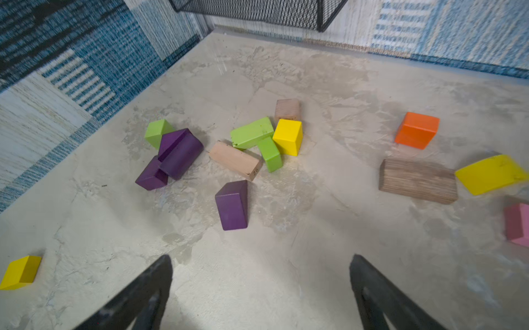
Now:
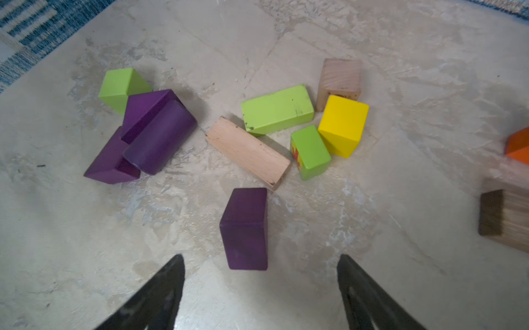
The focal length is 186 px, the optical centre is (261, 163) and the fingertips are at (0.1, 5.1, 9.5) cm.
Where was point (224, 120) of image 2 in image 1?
[220, 142]
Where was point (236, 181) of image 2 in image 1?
[228, 178]
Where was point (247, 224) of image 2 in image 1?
[232, 195]
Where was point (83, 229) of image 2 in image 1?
[130, 219]
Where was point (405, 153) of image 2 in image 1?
[333, 149]
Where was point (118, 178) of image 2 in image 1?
[154, 184]
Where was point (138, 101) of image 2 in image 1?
[168, 137]
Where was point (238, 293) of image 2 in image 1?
[228, 244]
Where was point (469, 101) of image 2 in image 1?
[373, 113]
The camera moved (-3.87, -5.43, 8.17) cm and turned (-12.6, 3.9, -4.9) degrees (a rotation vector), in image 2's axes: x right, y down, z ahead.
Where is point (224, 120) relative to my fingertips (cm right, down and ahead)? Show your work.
In image 1: (220, 142)
Lens distortion: small
With the camera's turn undone = (220, 142) rotated by (12.6, -3.9, 4.9) degrees = (208, 94)
Shift in y = 94 - 120 = -26 px
Pixels from centre = 94 - 163 = -69 px
Depth = (focal length · move down - pixels from centre · move ahead) / shift = (186 · (-5.43) - (-69) · 8.17) / (-26) = (-1009.98 - (-563.73)) / (-26) = -446.25 / (-26) = 17.2 cm
Right of the camera ≈ -3.4 cm
Down from the camera ≈ -3.8 cm
Offset = (right, down, depth) - fingertips = (-3.4, -3.8, 17.2) - (0.1, 5.1, 9.5) = (-3.5, -8.9, 7.7) cm
Between the fingers? no
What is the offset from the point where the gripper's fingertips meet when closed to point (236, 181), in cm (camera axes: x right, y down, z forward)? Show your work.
In image 1: (228, 178)
Lens distortion: small
With the camera's turn undone = (228, 178) rotated by (12.6, -3.9, 4.9) degrees = (215, 133)
Shift in y = 133 - 181 = -48 px
Pixels from centre = 133 - 163 = -30 px
Depth = (focal length · move down - pixels from centre · move ahead) / shift = (186 · (-5.43) - (-30) · 8.17) / (-48) = (-1009.98 - (-245.1)) / (-48) = -764.88 / (-48) = 15.9 cm
Right of the camera = (x - centre x) · depth / focal length = (236 - 261) · 15.9 / 186 = -2.1 cm
Down from the camera = (y - centre y) · depth / focal length = (181 - 163) · 15.9 / 186 = 1.5 cm
Offset = (right, down, depth) - fingertips = (-2.1, 1.5, 15.9) - (0.1, 5.1, 9.5) = (-2.2, -3.6, 6.4) cm
Between the fingers? no
